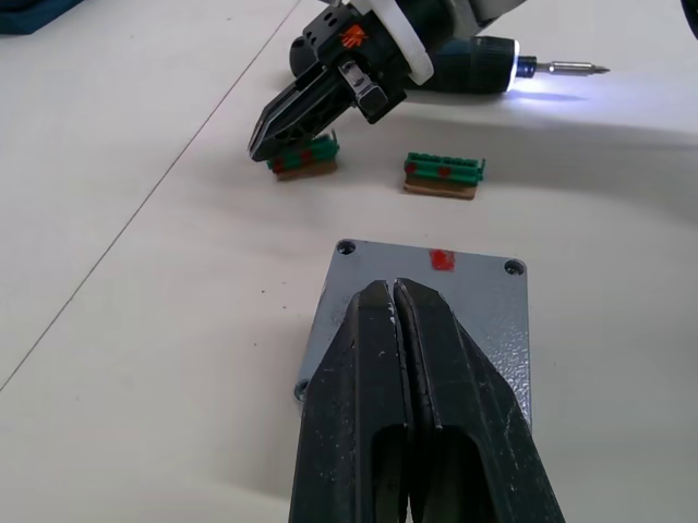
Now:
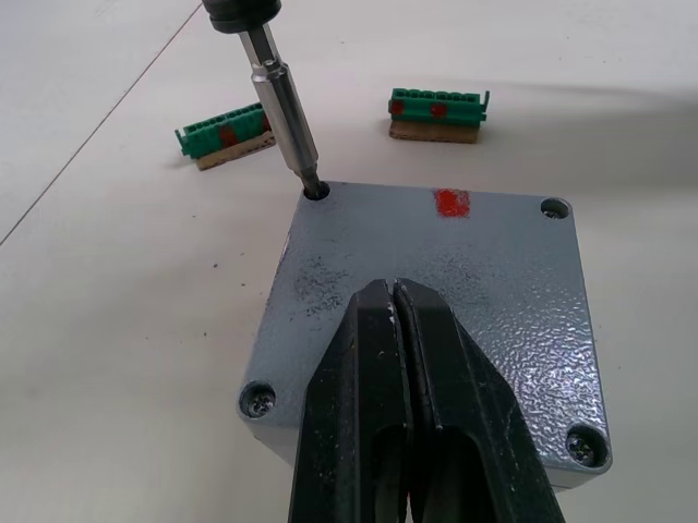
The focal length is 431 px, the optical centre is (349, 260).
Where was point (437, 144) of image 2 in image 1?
[442, 198]
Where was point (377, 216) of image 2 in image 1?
[383, 266]
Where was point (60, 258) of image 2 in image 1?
[145, 280]
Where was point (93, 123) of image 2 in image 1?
[167, 169]
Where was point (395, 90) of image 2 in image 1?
[410, 154]
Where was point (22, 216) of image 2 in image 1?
[115, 244]
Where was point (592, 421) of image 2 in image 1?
hidden
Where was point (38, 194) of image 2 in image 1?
[126, 227]
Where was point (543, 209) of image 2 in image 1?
[506, 267]
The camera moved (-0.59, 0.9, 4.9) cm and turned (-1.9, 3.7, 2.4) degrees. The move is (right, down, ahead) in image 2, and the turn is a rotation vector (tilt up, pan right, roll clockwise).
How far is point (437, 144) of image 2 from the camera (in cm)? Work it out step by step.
Match in image 1: (442, 198)
Lens distortion: small
Corrected for the turn = (442, 198) rotated by (1.9, -3.7, -2.4) degrees = (411, 181)
Shift in y = 181 − 144 = 37 px
Pixels from centre = 181 − 260 = -79 px
Depth = (focal length × move down − pixels from centre × move ahead) ÷ shift = (431 × 0.9 − (-79) × 4.9) ÷ 37 = (387.9 − (-387.1)) ÷ 37 = 775 ÷ 37 = 20.9 cm
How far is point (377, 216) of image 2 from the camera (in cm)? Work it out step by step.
Match in image 1: (383, 266)
Lens distortion: small
Corrected for the turn = (383, 266) rotated by (1.9, -3.7, -2.4) degrees = (355, 251)
Shift in y = 251 − 216 = 35 px
Pixels from centre = 251 − 260 = -9 px
Depth = (focal length × move down − pixels from centre × move ahead) ÷ shift = (431 × 0.9 − (-9) × 4.9) ÷ 35 = (387.9 − (-44.1)) ÷ 35 = 432 ÷ 35 = 12.3 cm
